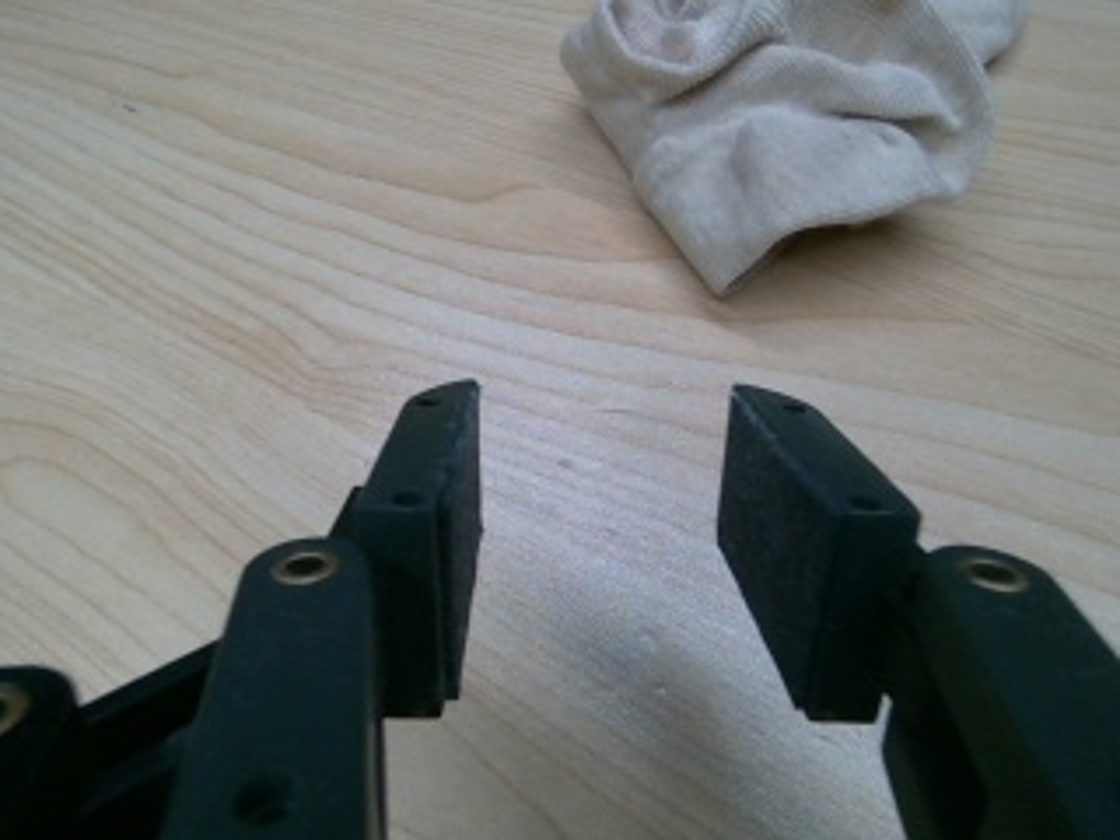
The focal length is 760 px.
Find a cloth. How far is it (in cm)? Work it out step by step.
Location: (792, 113)
Opposite edges: (617, 147), (985, 147)
Apparent span = 985 - 617 = 368 px
Physical span ~ 8.2 cm
Distance from the camera = focal length * physical span / apparent span = 760 * 8.2 / 368 = 16.9 cm
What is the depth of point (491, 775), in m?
0.119
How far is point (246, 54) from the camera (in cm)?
25.2
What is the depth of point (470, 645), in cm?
13.1
